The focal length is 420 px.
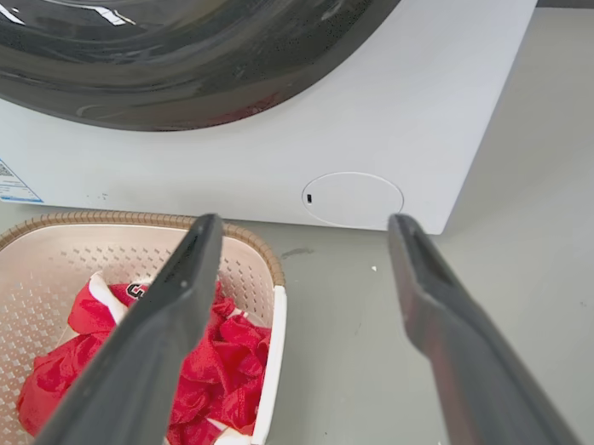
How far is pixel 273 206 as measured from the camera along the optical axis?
0.521 meters

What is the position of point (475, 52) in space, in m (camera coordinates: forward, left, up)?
(0.306, -0.133, 0.127)

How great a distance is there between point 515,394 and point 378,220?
17.95 inches

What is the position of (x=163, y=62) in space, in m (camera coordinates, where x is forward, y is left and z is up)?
(0.310, 0.101, 0.121)

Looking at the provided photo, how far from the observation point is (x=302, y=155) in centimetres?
43.3

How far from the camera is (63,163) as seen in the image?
1.650 feet

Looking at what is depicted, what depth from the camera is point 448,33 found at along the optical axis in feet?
0.968

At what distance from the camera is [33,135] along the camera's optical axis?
1.528 ft

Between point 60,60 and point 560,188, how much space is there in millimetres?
628

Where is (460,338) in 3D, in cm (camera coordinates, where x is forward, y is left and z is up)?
(7.5, -2.9, -2.0)

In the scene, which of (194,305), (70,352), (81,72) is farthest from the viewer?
(70,352)

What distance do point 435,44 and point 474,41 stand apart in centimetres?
2.8

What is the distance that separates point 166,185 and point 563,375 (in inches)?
19.63

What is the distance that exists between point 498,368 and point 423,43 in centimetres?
28.9

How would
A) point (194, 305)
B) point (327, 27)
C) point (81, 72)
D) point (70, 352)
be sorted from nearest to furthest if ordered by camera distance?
point (194, 305), point (327, 27), point (81, 72), point (70, 352)

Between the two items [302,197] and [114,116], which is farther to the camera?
[302,197]

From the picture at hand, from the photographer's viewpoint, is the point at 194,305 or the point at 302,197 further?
the point at 302,197

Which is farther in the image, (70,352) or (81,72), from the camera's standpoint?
(70,352)

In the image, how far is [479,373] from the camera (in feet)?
0.228

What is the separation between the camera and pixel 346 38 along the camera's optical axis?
10.24 inches

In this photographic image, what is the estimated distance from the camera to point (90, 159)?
0.488 meters

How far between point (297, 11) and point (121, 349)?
24.1 centimetres

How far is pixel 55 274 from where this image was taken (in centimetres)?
47.1
